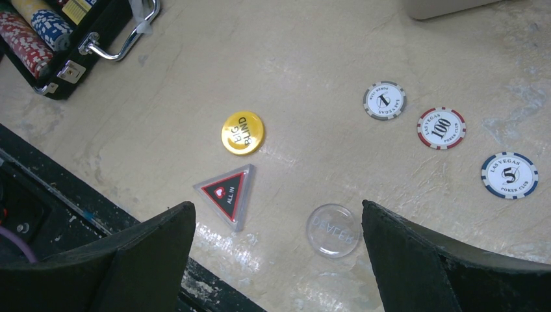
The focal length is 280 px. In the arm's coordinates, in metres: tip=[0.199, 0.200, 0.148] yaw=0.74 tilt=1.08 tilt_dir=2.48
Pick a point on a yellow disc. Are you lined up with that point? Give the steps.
Yellow disc: at (243, 127)
Going straight down, the gripper lands at: (320, 219)
Error right in the picture ≈ -0.080 m
Error up in the picture ≈ 0.099 m
Picture right, in the arm's axes = (cos(yaw), sin(yaw)) = (cos(0.74), sin(0.74)) = (0.738, 0.674)
Picture up, in the arm's axes = (-sin(yaw), cos(yaw)) = (-0.674, 0.738)
Move = error right * picture right + error up * picture up = -0.080 * (0.738, 0.674) + 0.099 * (-0.674, 0.738) = (-0.126, 0.019) m
New position = tip + move = (0.199, 0.200) + (-0.126, 0.019) = (0.073, 0.219) m
Distance to move = sqrt((-0.126)^2 + 0.019^2) = 0.127 m
Lined up (within 0.02 m)? 0.127 >= 0.02, so no
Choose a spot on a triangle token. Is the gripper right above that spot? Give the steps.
Triangle token: at (223, 191)
Going straight down, the gripper lands at: (320, 219)
Error right in the picture ≈ -0.101 m
Error up in the picture ≈ 0.029 m
Picture right, in the arm's axes = (cos(yaw), sin(yaw)) = (cos(0.74), sin(0.74)) = (0.738, 0.674)
Picture up, in the arm's axes = (-sin(yaw), cos(yaw)) = (-0.674, 0.738)
Move = error right * picture right + error up * picture up = -0.101 * (0.738, 0.674) + 0.029 * (-0.674, 0.738) = (-0.094, -0.047) m
New position = tip + move = (0.199, 0.200) + (-0.094, -0.047) = (0.105, 0.153) m
Distance to move = sqrt((-0.094)^2 + (-0.047)^2) = 0.105 m
Lined up (within 0.02 m)? 0.105 >= 0.02, so no
